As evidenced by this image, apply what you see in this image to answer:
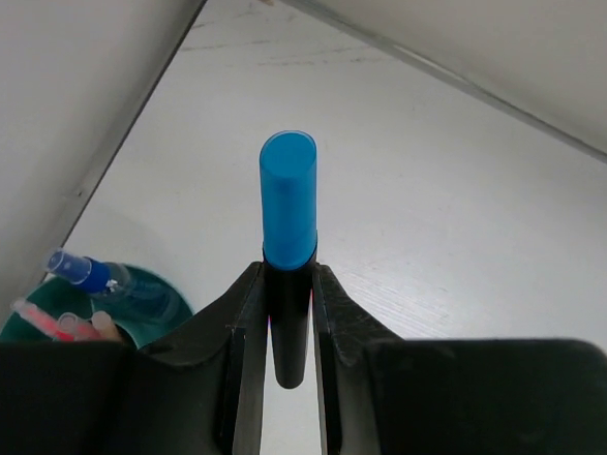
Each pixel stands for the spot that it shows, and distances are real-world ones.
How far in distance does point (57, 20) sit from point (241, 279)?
32.0cm

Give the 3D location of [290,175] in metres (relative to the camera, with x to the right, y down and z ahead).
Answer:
(-0.003, -0.013, 0.101)

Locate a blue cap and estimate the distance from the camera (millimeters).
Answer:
(290, 212), 108 millimeters

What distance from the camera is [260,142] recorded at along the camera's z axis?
470 mm

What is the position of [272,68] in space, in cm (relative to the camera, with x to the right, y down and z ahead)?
(-3.8, -19.5, 49.7)

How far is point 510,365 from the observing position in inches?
1.29

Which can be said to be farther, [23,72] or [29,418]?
[23,72]

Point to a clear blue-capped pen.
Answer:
[77, 271]

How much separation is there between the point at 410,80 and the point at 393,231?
0.702 ft

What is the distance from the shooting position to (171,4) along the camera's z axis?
0.483 meters

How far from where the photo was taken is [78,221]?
1.385 ft

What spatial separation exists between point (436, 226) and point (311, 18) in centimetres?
31.7

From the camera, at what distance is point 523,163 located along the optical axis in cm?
54.7

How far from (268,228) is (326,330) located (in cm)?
3.9

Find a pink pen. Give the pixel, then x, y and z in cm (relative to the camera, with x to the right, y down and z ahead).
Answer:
(47, 320), at (-16.0, 5.8, 25.1)

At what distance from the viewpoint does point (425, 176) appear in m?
0.507

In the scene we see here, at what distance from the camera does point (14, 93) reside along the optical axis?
0.307m

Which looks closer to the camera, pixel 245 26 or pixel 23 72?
pixel 23 72

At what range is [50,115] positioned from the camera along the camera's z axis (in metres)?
0.358

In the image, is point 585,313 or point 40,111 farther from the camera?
point 585,313
